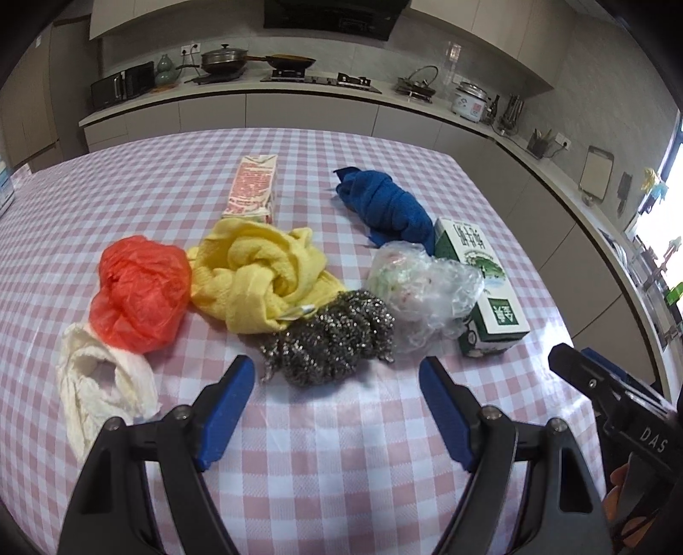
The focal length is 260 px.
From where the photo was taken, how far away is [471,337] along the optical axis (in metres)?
0.174

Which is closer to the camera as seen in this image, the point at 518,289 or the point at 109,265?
the point at 109,265

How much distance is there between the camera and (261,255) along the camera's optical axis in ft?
0.496

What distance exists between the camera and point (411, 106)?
124.0 cm

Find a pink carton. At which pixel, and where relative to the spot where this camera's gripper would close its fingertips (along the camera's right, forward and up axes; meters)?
(252, 190), offset (-0.065, 0.062, 0.116)

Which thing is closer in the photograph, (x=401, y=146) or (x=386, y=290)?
(x=386, y=290)

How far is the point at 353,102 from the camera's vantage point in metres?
1.213

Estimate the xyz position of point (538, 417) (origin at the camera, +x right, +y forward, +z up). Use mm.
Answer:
(180, 153, -110)

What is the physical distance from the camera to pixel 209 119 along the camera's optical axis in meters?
1.186

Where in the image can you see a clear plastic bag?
(423, 286)

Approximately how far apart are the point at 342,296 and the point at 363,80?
1.809 metres

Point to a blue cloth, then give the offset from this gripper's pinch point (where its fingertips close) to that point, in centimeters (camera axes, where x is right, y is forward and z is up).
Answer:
(384, 207), offset (4.9, 10.2, 11.3)

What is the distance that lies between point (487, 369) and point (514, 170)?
1666 millimetres

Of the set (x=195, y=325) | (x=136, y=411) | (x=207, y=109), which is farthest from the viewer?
(x=207, y=109)

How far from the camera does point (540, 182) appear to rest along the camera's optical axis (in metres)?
1.032

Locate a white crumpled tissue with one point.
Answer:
(100, 393)

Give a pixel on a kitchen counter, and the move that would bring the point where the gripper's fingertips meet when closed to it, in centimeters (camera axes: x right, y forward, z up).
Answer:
(299, 90), offset (-18.8, 101.7, 117.6)

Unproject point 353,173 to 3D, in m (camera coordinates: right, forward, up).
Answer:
(0.023, 0.266, 0.129)

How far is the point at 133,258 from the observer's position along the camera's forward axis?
0.444ft

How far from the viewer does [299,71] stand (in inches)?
48.29

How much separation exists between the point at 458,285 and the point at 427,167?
343 millimetres

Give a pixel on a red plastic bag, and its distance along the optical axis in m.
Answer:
(139, 290), 0.128 m

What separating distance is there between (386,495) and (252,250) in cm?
17.2
